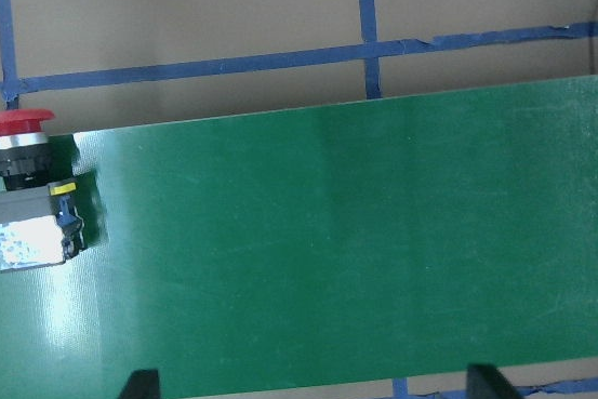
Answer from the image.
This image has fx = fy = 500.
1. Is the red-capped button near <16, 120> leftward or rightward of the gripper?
Left.
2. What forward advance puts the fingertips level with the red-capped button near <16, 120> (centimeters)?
10.8 centimeters.
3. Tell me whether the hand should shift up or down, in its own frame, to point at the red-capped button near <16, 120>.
Up.
